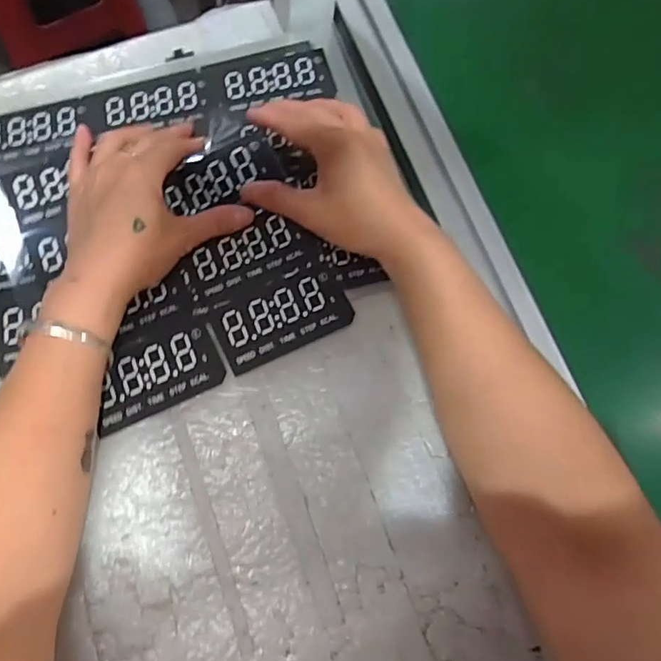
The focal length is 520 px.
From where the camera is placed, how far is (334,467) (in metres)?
0.332

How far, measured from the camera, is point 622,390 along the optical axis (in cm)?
58.1

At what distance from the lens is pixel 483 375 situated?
0.308 m

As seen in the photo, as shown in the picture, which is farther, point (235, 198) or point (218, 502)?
point (235, 198)

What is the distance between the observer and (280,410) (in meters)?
0.341

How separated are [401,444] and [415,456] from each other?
0.011 metres

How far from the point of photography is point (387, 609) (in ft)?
1.029

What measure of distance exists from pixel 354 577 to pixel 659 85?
546mm

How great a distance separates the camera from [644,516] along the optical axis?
27.8 centimetres

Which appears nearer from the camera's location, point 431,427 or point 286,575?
point 286,575

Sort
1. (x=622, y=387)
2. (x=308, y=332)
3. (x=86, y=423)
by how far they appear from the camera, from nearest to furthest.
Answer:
(x=86, y=423)
(x=308, y=332)
(x=622, y=387)

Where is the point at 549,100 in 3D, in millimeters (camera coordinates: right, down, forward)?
(257, -275, 672)

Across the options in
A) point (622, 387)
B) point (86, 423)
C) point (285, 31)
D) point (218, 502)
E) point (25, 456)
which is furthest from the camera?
point (622, 387)

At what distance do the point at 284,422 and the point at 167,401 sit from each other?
0.078 meters

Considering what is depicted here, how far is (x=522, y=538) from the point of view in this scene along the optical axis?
0.302 m

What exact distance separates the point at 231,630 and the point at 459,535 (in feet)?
0.486

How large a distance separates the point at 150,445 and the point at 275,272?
14.4cm

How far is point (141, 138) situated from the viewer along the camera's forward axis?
348mm

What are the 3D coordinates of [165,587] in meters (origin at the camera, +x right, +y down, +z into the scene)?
(-0.099, 0.154, 0.301)

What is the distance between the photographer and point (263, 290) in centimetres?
35.9

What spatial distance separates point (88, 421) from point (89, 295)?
2.90 inches

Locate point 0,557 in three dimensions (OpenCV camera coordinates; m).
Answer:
(-0.162, 0.111, 0.237)
